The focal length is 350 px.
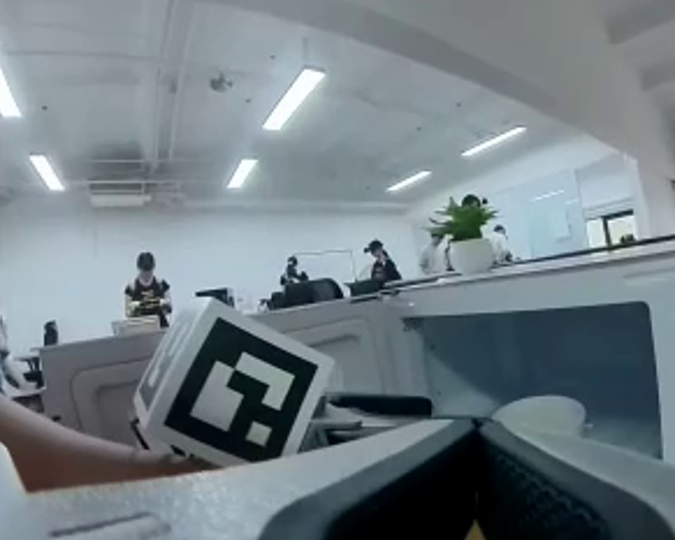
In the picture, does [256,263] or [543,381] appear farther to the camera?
[256,263]

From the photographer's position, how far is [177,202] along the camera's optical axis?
5.77m

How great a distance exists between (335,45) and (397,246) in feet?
10.95

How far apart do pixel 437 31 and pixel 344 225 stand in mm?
4595

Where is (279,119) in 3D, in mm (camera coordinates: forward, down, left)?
(3665, -1528, 663)

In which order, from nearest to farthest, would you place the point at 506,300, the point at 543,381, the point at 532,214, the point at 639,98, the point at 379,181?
the point at 506,300 < the point at 543,381 < the point at 639,98 < the point at 532,214 < the point at 379,181

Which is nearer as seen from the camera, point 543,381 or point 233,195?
point 543,381

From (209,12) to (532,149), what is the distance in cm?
437.6

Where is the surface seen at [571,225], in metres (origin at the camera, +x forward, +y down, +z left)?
(4.147, -0.634, -3.233)

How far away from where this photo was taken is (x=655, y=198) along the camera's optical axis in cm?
326.9

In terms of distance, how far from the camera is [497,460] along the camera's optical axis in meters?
0.08

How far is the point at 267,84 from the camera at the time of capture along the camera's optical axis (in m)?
3.95

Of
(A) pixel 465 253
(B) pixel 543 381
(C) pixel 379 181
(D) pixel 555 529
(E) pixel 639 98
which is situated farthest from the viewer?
(C) pixel 379 181

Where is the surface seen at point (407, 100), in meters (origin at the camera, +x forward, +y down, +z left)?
(4.161, -2.144, -0.759)

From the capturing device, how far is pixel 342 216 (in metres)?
6.14

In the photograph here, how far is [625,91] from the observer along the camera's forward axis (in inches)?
108.19

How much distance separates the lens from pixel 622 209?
359.5cm

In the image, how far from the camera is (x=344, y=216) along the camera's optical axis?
6137 mm

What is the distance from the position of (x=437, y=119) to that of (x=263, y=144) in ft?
8.22

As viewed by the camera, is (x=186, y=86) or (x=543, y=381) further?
(x=186, y=86)

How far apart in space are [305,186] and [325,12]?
4489 millimetres

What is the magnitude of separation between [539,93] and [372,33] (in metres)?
1.32

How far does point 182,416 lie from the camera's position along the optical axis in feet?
0.49
